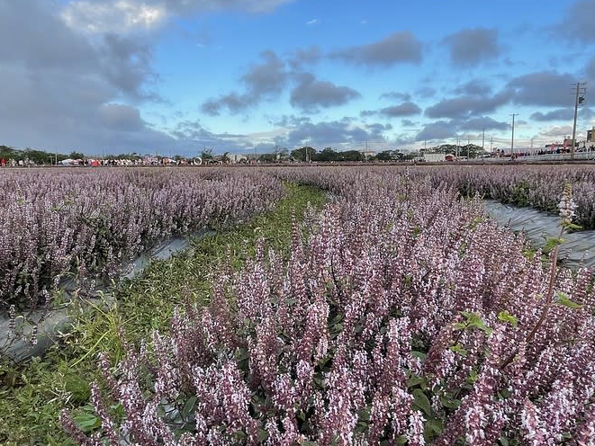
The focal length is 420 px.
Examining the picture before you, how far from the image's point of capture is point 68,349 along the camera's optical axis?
3659mm

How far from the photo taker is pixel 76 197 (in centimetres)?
647

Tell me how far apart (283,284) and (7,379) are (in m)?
2.49

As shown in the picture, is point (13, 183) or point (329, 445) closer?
point (329, 445)

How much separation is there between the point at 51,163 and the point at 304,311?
195ft

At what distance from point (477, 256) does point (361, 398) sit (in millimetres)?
1177

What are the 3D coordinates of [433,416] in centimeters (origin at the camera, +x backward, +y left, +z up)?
(-166, -53, -76)

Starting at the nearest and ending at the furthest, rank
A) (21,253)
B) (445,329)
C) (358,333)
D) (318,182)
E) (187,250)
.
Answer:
(445,329) → (358,333) → (21,253) → (187,250) → (318,182)

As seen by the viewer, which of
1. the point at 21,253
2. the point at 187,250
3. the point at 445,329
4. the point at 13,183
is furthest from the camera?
the point at 13,183

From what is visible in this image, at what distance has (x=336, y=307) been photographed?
2449mm

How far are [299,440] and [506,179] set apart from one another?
13631mm

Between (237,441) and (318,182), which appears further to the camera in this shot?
(318,182)

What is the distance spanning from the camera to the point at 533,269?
2601mm

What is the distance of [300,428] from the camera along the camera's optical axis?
1.69 metres

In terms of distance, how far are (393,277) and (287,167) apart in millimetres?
27888

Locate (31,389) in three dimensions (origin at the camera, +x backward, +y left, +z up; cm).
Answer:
(-306, 201, -127)

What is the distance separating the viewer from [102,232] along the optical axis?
16.7 feet

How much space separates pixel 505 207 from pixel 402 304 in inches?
417

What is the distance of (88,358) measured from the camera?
3547mm

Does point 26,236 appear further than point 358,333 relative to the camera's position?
Yes

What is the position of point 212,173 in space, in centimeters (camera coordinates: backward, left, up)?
(-1640, 335, 197)

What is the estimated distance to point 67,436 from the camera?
8.35ft

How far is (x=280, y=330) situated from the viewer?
6.73 feet
